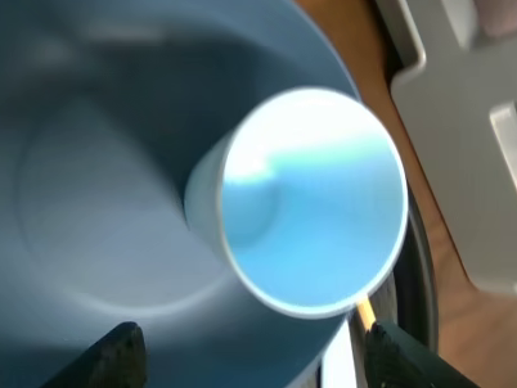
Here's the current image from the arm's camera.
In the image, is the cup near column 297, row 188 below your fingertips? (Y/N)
N.
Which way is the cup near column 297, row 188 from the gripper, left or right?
right
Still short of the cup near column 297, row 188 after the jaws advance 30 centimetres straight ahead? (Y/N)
N.
